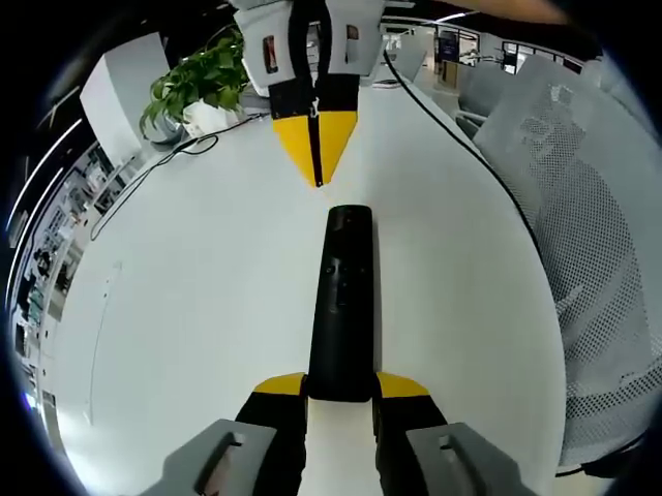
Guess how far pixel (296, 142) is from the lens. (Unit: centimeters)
11.0 cm.
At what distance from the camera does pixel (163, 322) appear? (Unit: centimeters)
16.4 cm.
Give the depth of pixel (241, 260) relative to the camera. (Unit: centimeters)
19.0 cm.
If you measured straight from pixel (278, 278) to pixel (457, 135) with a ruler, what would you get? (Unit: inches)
13.5 in.
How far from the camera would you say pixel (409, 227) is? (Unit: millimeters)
185 mm.
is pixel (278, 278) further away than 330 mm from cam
No.
